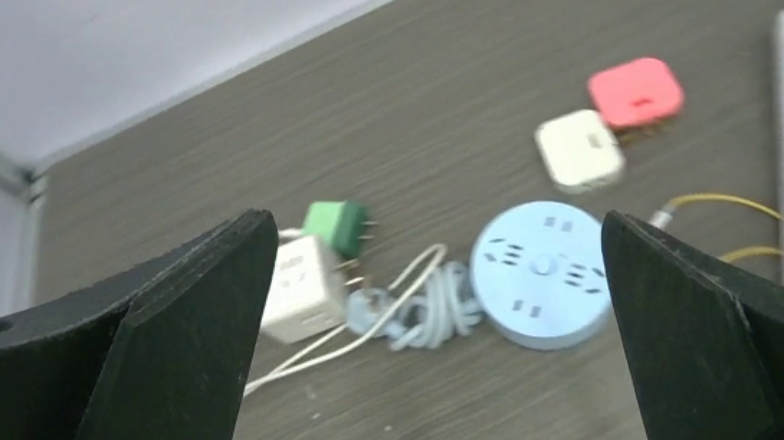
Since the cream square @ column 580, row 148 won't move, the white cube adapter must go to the right in the image to meet it.
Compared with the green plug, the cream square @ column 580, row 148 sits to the right in the photo.
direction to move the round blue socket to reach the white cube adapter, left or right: left
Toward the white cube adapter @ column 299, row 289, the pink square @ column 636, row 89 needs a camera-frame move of 25.7 cm left, 14.7 cm down and 6.9 cm back.
